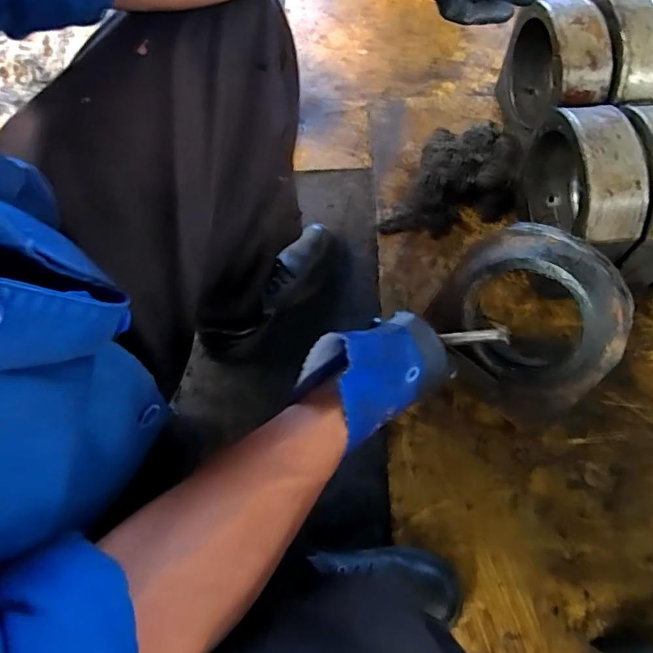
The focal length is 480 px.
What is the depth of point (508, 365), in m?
0.574
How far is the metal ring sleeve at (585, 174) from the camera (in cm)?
70.6
